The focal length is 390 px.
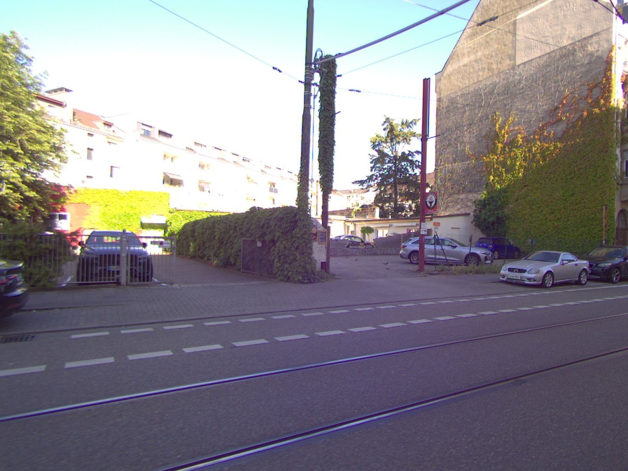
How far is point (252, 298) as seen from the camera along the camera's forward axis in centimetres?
972

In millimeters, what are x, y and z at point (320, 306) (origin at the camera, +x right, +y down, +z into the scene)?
(160, 1608, 9137)

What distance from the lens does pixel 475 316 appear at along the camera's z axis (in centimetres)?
781

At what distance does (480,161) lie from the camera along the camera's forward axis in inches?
1269

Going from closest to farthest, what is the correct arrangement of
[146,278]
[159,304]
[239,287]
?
[159,304], [239,287], [146,278]

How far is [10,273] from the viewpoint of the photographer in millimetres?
6593

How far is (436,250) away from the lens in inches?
801

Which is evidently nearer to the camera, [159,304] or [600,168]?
[159,304]

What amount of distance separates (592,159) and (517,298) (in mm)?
19896

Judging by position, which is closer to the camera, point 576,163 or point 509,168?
point 576,163

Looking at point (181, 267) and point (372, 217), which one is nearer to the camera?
point (181, 267)

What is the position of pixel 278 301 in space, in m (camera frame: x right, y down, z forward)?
(-0.87, 1.55, 9.59)

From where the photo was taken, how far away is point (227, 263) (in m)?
17.7

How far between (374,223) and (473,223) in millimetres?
9066

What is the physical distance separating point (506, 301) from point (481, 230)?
77.7 feet

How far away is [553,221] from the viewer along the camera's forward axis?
87.8 feet

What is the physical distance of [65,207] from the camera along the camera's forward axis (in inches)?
1238

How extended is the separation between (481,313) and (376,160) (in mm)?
50992

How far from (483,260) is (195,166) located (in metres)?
51.6

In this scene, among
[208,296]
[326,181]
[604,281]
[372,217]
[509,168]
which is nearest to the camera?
[208,296]

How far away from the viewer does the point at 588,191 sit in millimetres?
24943

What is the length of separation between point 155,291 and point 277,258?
4.26m

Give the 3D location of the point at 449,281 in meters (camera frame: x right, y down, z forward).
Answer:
(4.86, 1.59, 13.95)
